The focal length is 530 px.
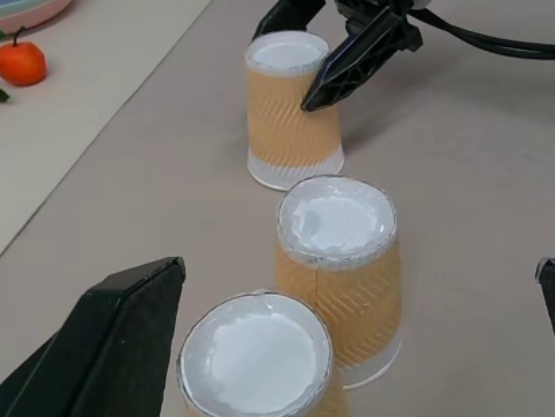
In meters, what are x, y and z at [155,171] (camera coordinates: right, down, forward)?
(-0.085, -0.025, 0.385)

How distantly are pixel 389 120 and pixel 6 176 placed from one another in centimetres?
28.1

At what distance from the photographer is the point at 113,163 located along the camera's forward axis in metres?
0.40

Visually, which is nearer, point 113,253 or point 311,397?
point 311,397

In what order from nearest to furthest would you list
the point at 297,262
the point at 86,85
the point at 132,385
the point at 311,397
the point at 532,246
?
1. the point at 132,385
2. the point at 311,397
3. the point at 297,262
4. the point at 532,246
5. the point at 86,85

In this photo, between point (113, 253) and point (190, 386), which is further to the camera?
point (113, 253)

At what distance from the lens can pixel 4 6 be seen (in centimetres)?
56.2

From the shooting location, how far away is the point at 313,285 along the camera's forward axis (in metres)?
0.22

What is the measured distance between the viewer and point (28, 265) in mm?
325

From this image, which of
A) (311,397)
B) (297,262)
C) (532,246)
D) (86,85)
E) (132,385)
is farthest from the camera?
(86,85)

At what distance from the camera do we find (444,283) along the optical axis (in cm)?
29.0

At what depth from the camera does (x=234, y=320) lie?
0.19 metres

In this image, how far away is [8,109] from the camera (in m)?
0.46

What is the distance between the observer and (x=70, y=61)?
1.704ft

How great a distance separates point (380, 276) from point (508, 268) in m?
0.11

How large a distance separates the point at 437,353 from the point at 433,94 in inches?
9.59

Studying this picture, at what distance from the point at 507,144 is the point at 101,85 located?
0.34m

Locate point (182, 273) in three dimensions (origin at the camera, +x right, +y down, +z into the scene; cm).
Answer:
(-1.8, 1.3, 10.6)

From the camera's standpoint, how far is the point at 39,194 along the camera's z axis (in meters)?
0.38

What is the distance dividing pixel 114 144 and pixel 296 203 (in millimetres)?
230

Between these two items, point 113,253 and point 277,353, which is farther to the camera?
point 113,253

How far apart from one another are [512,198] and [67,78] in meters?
0.39

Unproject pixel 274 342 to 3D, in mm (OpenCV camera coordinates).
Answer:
(-1, 45, 179)
